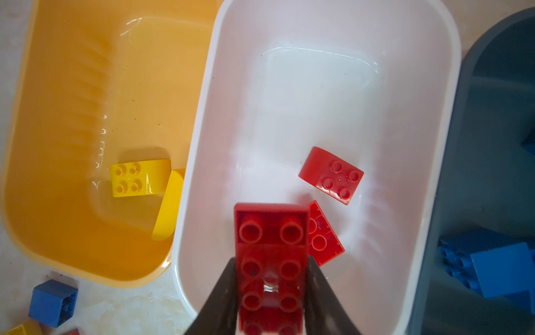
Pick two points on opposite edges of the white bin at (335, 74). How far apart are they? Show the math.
Actual span ≈ 16.2 cm
Edge pixels: (193, 135), (437, 180)
Span in pixels = √((437 - 193)² + (180 - 135)²) = 248 px
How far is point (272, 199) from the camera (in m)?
0.191
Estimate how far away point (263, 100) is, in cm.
19.2
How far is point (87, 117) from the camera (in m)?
0.200
